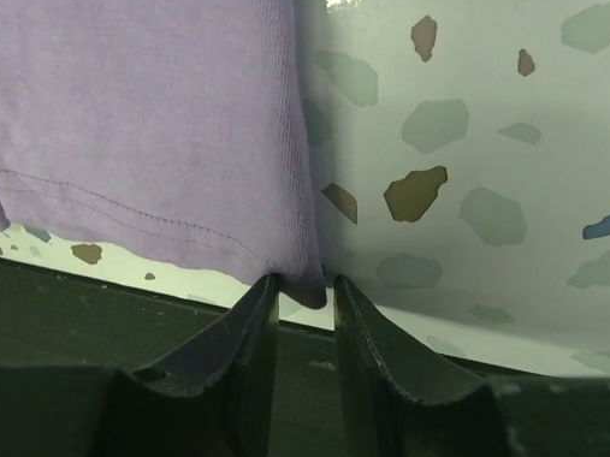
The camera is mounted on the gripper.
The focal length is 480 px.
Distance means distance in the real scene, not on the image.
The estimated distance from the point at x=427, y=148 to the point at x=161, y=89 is 3 inches.
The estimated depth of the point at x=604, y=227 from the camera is 4 inches.
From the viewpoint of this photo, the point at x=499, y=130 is 4 inches away.
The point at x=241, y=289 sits 7 inches from the camera.
